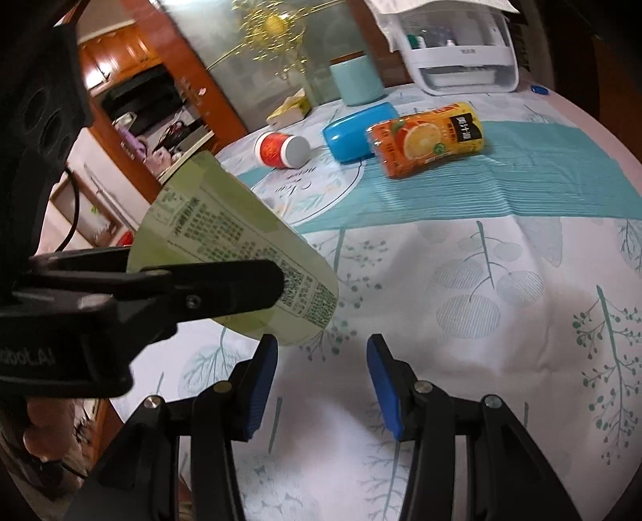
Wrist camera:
- Which is further into the scene, the point at x=454, y=295 or the point at x=508, y=335?
- the point at x=454, y=295
- Is the point at x=320, y=150 farther from the camera than the point at x=349, y=130?
- yes
- The point at x=223, y=239 — depth?
- 8.3 centimeters
